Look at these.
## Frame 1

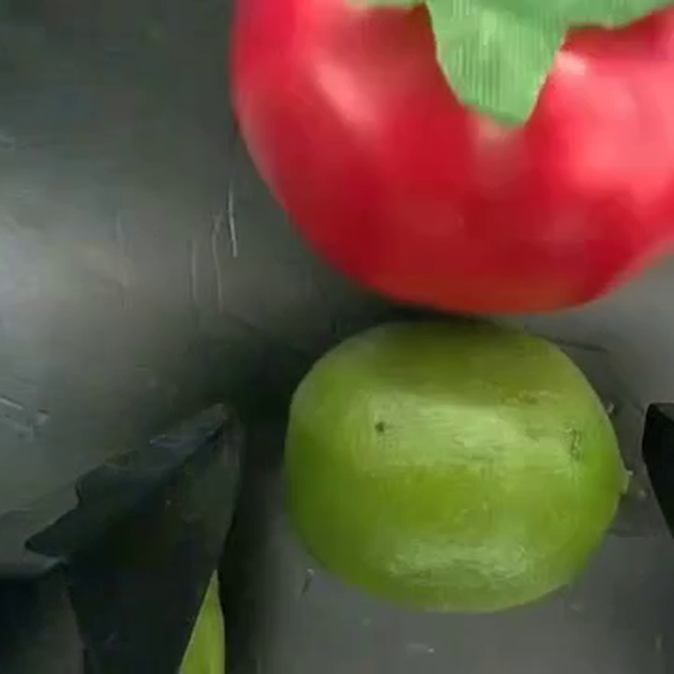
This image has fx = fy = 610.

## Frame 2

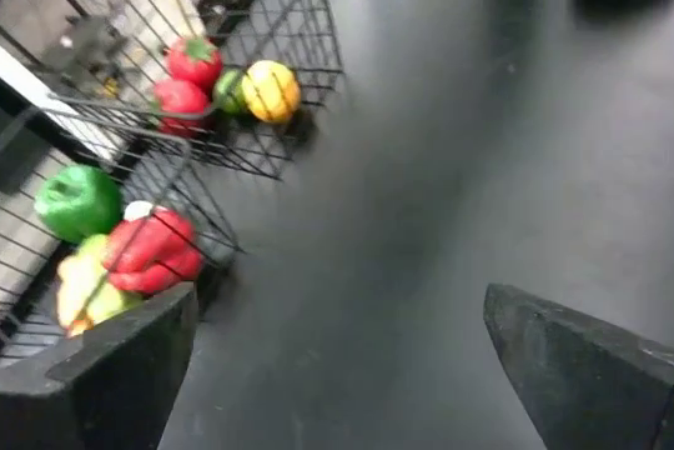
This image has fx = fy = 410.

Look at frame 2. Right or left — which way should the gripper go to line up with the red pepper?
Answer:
Left.
